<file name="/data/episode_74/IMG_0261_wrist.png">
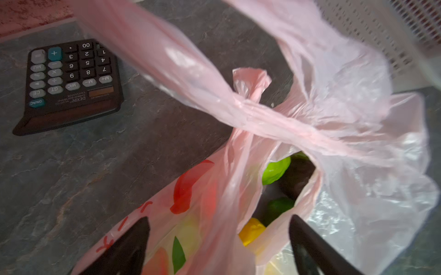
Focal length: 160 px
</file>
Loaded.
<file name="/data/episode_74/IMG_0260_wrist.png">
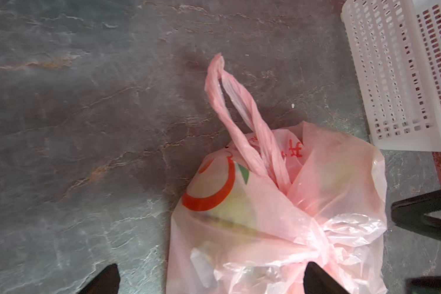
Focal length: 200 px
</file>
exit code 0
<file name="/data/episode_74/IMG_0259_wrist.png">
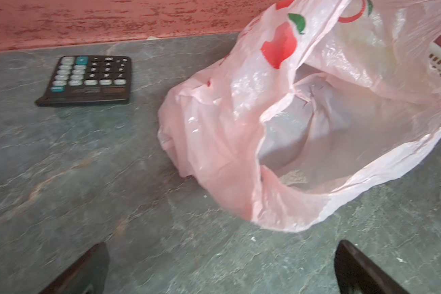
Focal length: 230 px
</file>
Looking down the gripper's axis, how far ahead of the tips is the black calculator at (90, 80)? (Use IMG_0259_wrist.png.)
Approx. 29.7 cm.
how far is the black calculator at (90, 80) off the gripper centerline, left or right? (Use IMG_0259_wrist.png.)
20.5 cm left.
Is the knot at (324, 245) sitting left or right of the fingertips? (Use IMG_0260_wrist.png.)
Right.
